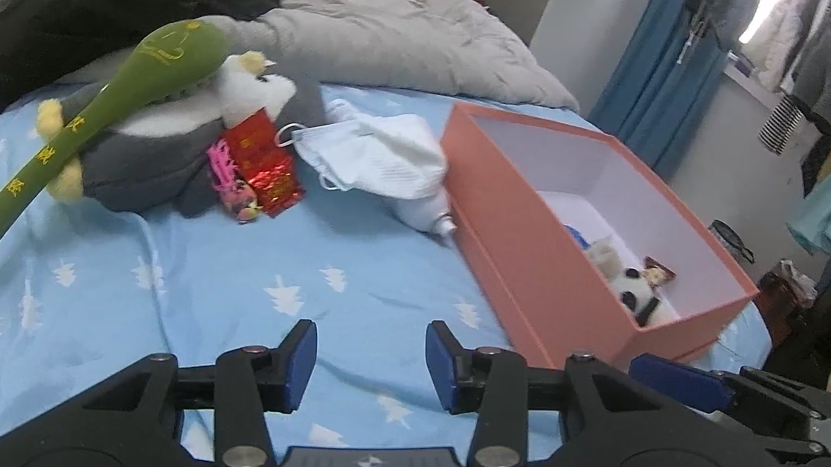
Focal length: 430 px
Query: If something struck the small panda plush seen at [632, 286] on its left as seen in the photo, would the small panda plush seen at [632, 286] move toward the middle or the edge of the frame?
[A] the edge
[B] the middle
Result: A
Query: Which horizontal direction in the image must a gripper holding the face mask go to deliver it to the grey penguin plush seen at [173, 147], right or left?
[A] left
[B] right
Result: A
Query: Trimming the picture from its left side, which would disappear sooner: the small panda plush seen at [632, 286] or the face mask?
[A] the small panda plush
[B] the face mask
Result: B
